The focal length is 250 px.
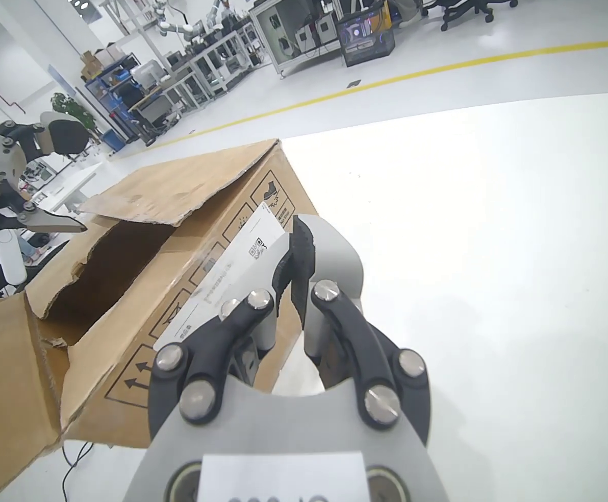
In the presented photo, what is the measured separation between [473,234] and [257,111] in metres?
3.126

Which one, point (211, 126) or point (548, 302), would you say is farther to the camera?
point (211, 126)

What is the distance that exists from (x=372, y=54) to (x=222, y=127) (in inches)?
77.42

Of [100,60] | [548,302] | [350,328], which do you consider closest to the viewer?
[350,328]

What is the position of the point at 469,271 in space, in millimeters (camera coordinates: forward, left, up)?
(240, -158, -21)

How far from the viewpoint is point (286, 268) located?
0.110 m

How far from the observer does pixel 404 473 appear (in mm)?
54

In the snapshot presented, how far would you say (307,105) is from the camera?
7.496 feet

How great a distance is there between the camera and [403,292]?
0.839 ft

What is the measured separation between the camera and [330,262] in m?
0.099

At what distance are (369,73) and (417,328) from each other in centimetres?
263.5

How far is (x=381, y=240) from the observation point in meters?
0.303

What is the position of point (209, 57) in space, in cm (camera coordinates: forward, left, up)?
(405.3, 172.6, 347.7)

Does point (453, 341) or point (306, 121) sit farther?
point (306, 121)

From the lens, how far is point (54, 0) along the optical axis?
3503 millimetres

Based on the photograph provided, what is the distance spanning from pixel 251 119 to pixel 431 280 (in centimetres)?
303.5

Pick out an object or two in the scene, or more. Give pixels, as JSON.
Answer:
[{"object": "white label", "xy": [222, 276]}]

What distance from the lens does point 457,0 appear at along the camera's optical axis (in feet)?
6.640
